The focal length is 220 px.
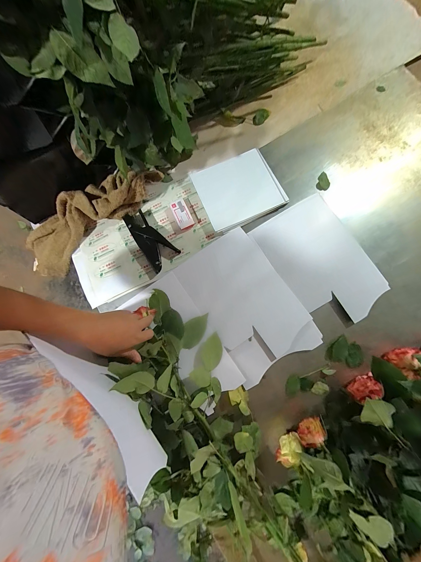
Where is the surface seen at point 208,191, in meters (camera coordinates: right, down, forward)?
(-0.006, -0.219, 0.523)

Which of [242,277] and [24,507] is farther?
[242,277]

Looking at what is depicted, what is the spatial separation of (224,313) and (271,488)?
0.344m

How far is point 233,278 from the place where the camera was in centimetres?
48.7

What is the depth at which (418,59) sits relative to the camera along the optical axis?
0.588 metres

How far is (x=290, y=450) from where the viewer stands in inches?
15.53

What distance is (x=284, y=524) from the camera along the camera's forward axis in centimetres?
34.3

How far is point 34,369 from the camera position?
0.241 metres

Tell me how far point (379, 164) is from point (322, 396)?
0.563m

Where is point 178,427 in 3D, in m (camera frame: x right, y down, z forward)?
(-0.061, 0.271, 0.409)

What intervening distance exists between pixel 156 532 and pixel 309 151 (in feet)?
5.738

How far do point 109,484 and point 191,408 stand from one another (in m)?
0.226

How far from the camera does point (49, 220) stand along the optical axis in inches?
21.00

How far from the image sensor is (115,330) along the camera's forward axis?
338 mm

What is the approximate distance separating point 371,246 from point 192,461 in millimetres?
566

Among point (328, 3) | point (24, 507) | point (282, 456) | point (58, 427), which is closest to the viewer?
point (24, 507)

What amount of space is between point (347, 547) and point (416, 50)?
1174 millimetres

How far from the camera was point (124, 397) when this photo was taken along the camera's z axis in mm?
363

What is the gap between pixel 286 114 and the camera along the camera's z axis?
58.1 cm

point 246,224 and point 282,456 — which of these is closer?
point 282,456

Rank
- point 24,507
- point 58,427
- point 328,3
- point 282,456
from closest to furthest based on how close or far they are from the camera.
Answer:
point 24,507 < point 58,427 < point 282,456 < point 328,3

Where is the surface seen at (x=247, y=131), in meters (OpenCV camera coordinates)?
(0.099, -0.410, 0.581)
